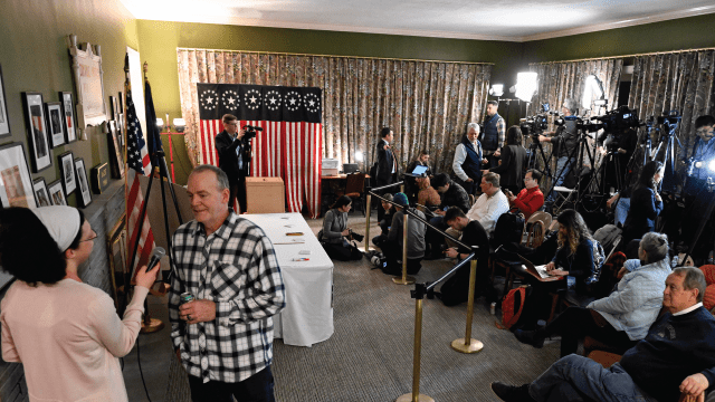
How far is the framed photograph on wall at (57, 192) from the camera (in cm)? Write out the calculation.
Edges: (56, 180), (62, 205)
Actual size ~ 14.7 cm
Size in the image = sqrt((62 - 56)**2 + (205 - 180)**2) = 26 px
Focal length ~ 440 px
Depth = focal length * actual size / size in the image = 440 * 14.7 / 26 = 248.8 cm
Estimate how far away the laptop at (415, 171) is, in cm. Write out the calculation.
Edges: (404, 173), (427, 174)
Actual size ~ 35.5 cm
Size in the image = sqrt((427 - 404)**2 + (174 - 173)**2) = 23 px
Depth = focal length * actual size / size in the image = 440 * 35.5 / 23 = 679.1 cm
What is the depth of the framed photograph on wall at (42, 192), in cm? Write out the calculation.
Edges: (37, 178), (45, 206)
Actual size ~ 14.5 cm
Size in the image = sqrt((45 - 37)**2 + (206 - 178)**2) = 29 px
Depth = focal length * actual size / size in the image = 440 * 14.5 / 29 = 220.0 cm
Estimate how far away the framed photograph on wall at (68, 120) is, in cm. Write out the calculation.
Edges: (64, 91), (73, 141)
Actual size ~ 34.1 cm
Size in the image = sqrt((73 - 64)**2 + (141 - 91)**2) = 51 px
Depth = focal length * actual size / size in the image = 440 * 34.1 / 51 = 294.2 cm
